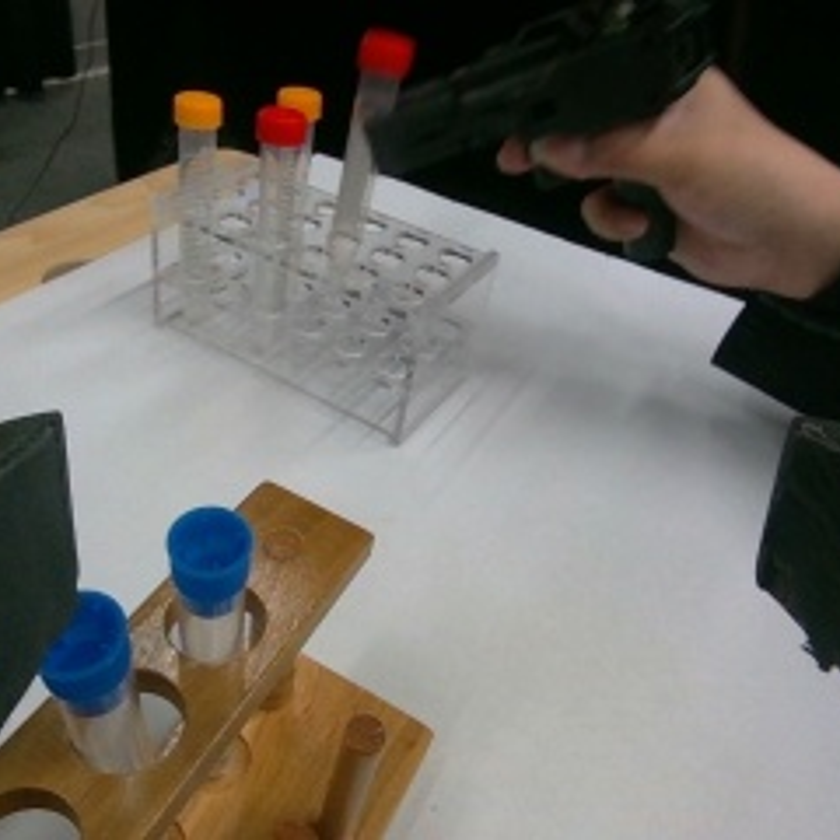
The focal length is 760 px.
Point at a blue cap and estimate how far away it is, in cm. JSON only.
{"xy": [208, 537], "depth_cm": 14.7}
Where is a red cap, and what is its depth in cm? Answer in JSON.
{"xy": [386, 54], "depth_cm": 30.8}
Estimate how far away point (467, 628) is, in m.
0.286
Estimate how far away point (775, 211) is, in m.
0.309
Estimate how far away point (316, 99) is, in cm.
36.7
